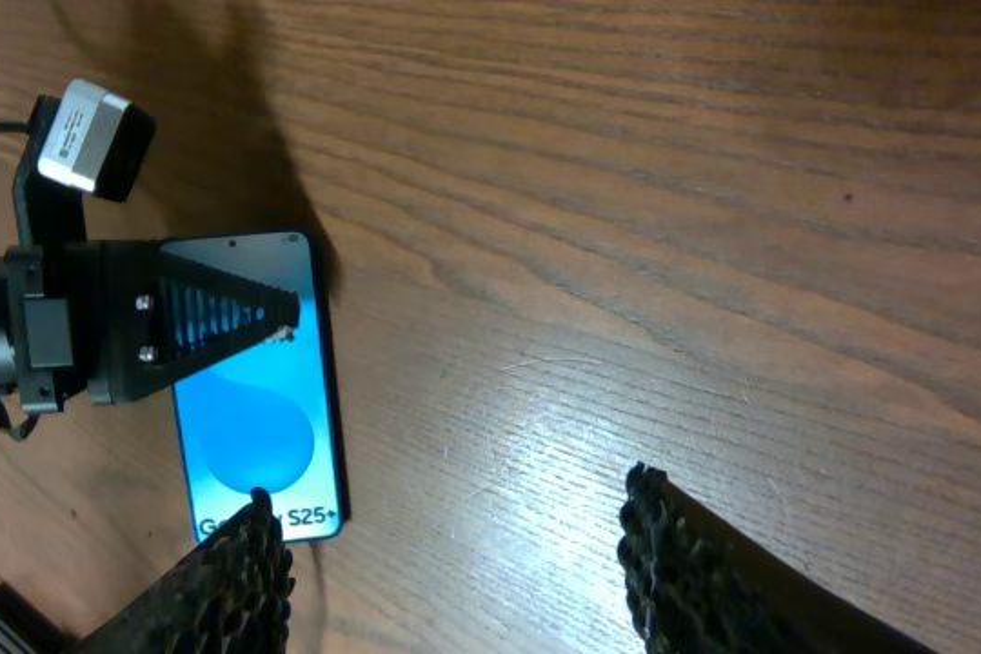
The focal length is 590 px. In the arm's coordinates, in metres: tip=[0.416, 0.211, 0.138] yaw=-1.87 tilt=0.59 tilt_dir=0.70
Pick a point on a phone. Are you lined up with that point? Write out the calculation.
Phone: pixel (255, 406)
Going straight down, the gripper lands at: (628, 376)
Offset right in the picture ≈ -0.172 m
Offset up in the picture ≈ -0.030 m
Picture right, in the arm's axes = (cos(yaw), sin(yaw)) = (cos(-1.87), sin(-1.87)) = (-0.295, -0.956)
Picture up, in the arm's axes = (-sin(yaw), cos(yaw)) = (0.956, -0.295)
Move = offset right × picture right + offset up × picture up = -0.172 × (-0.295, -0.956) + (-0.030) × (0.956, -0.295) = (0.022, 0.173) m
New position = tip + move = (0.416, 0.211) + (0.022, 0.173) = (0.438, 0.384) m
Length of the move = √(0.022² + 0.173²) = 0.174 m
Lined up (within 0.02 m)? 0.174 ≥ 0.02, so no
